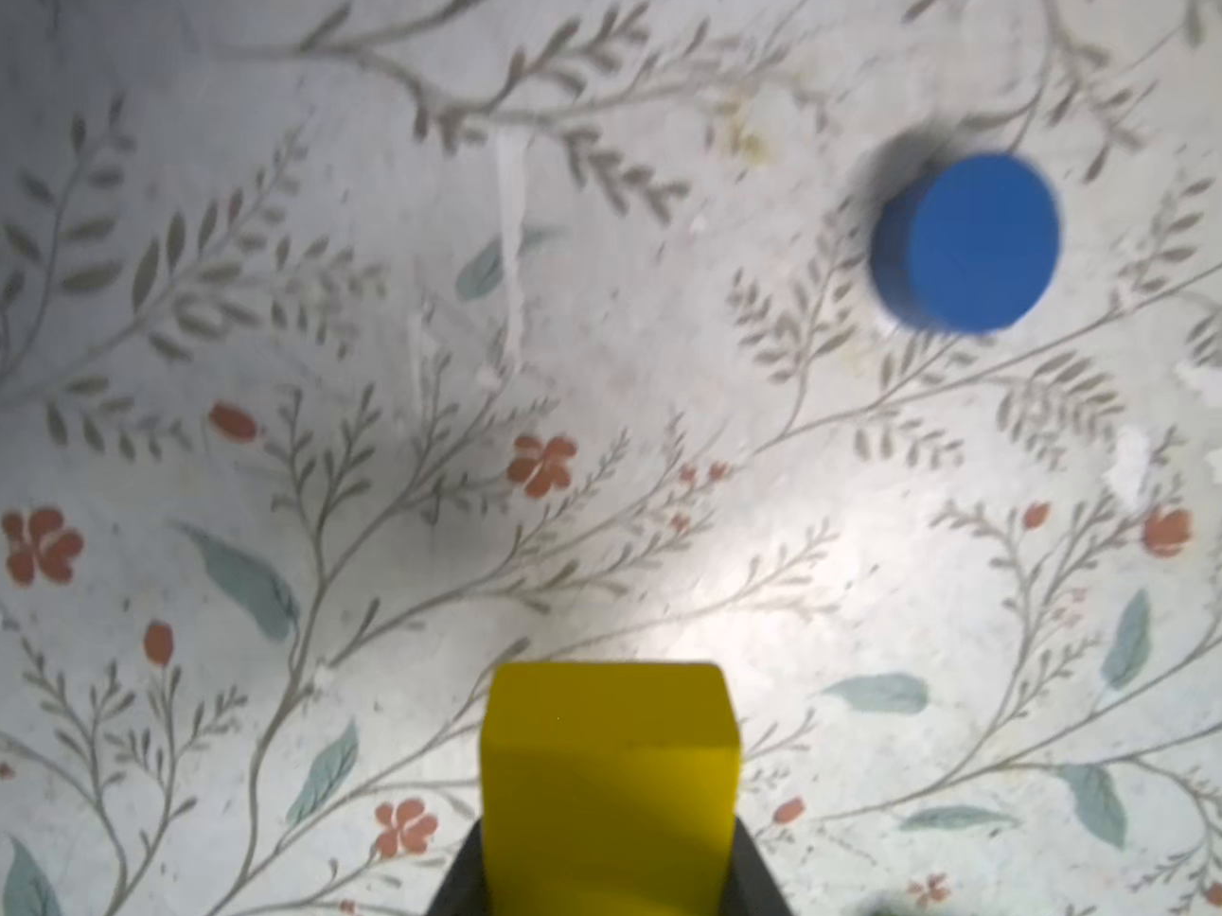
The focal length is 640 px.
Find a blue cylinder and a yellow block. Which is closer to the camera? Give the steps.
Blue cylinder: pixel (965, 235), depth ≈ 11.6 cm
Yellow block: pixel (612, 743), depth ≈ 7.3 cm
Compare the depths: 7.3 < 11.6
Closer to the camera: yellow block
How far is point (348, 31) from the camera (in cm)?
11.6
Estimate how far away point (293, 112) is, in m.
0.119
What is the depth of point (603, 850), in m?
0.076
